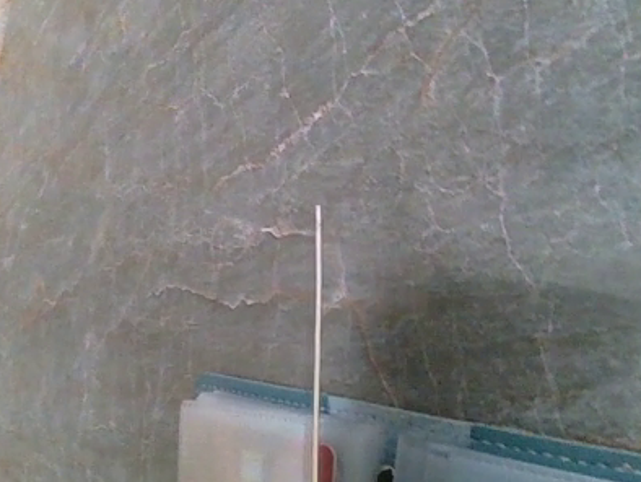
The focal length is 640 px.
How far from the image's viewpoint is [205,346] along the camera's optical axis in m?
0.201

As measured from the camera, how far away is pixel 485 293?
0.424 ft

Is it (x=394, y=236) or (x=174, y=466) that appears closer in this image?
(x=394, y=236)

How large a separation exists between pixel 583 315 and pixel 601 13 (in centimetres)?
5.7

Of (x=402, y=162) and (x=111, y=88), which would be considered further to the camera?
(x=111, y=88)

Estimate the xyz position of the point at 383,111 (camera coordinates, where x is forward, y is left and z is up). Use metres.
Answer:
(0.162, -0.016, 0.032)

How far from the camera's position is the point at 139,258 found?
0.247 m

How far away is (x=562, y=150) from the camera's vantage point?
123mm

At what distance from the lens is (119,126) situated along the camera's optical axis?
0.285 meters

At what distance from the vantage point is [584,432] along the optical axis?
10.9cm

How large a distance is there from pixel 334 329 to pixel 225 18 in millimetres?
128

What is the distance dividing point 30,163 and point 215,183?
0.210 m

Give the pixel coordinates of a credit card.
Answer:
(318,344)

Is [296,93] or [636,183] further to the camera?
[296,93]

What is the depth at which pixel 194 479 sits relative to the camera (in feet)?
0.545

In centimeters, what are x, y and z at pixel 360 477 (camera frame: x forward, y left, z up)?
(13.8, -0.9, -5.3)

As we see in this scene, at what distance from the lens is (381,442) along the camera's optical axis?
5.48 inches

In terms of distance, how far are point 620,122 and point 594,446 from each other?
2.26 inches
